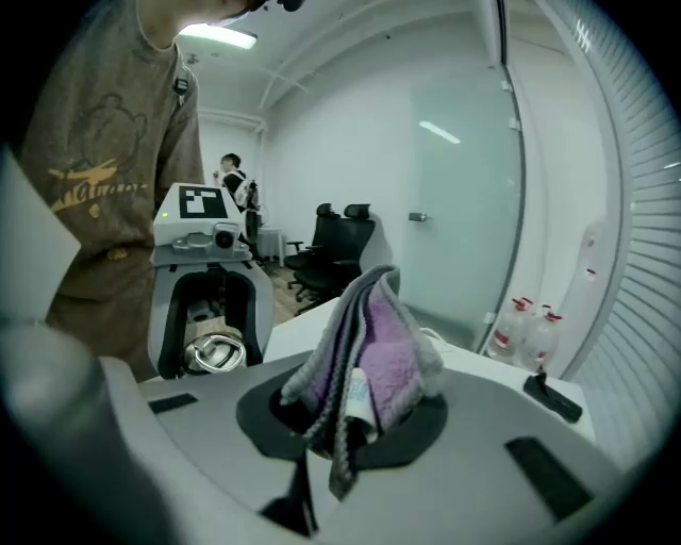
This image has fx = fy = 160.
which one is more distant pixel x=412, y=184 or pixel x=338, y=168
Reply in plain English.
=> Between pixel x=412, y=184 and pixel x=338, y=168, the object deeper in the scene is pixel x=338, y=168.
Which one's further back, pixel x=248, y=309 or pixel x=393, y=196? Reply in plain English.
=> Checking pixel x=248, y=309 against pixel x=393, y=196, the farther from the camera turns out to be pixel x=393, y=196.
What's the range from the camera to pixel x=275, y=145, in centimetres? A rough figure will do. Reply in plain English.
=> Pixel x=275, y=145 lies at roughly 257 centimeters from the camera.
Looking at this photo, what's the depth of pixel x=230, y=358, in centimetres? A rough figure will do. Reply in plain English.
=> The z-distance from the camera to pixel x=230, y=358 is 8 centimeters.
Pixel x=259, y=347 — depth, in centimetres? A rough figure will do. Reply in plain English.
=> The image puts pixel x=259, y=347 at a depth of 10 centimeters.
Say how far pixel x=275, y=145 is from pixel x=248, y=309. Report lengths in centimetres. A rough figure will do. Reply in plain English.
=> Straight-line distance, pixel x=275, y=145 to pixel x=248, y=309: 372 centimeters.
